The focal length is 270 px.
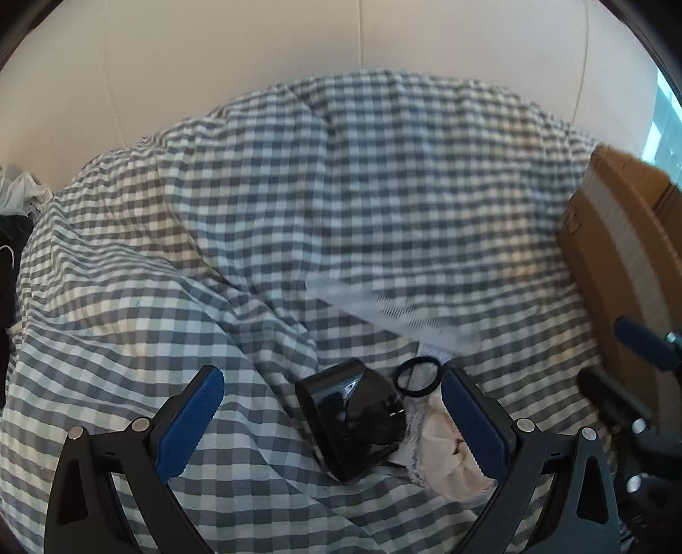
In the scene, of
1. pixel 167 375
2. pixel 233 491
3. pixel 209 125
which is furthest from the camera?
pixel 209 125

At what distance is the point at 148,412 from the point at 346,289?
182mm

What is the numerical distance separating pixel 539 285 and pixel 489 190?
0.115m

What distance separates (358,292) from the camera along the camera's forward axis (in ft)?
0.757

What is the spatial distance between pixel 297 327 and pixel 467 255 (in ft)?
0.596

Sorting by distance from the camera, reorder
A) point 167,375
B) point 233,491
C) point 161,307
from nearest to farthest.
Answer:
point 233,491, point 167,375, point 161,307

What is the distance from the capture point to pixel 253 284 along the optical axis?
0.235 metres

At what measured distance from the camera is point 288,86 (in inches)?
9.75

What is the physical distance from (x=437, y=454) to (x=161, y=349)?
0.632 ft

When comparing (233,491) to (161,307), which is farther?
(161,307)

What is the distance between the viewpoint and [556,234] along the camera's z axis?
9.99 inches

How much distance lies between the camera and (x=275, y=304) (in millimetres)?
225

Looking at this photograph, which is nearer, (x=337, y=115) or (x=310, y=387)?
(x=310, y=387)

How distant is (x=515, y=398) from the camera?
170 millimetres

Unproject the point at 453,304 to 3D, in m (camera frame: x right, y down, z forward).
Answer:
(0.101, 0.024, 0.224)

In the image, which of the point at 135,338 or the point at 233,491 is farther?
the point at 135,338

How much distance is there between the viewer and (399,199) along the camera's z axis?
10.02 inches

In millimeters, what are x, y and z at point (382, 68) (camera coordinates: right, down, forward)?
(57, -279, 272)

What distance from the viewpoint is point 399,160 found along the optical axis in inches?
9.81

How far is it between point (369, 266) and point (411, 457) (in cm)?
16.8

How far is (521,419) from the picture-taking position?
0.205ft

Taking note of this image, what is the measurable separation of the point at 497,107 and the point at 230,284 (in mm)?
358

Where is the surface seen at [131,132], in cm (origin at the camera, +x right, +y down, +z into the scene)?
(-33.9, -24.6, 28.7)
